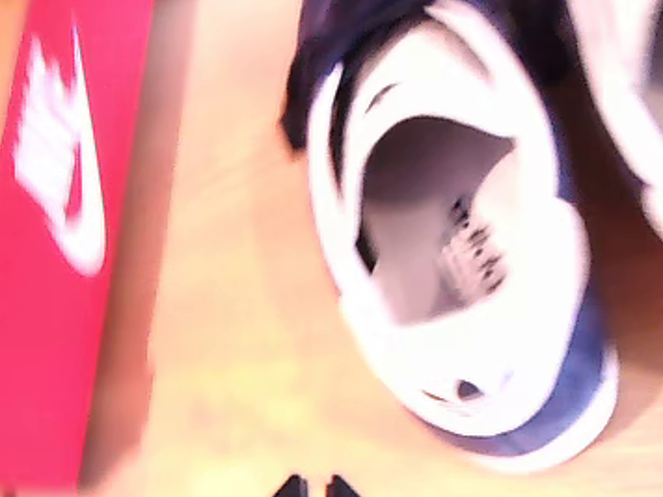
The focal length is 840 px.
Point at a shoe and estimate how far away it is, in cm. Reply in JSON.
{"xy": [449, 226], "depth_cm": 28.2}
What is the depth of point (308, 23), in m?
0.319
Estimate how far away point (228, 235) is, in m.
0.389
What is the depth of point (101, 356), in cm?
40.4
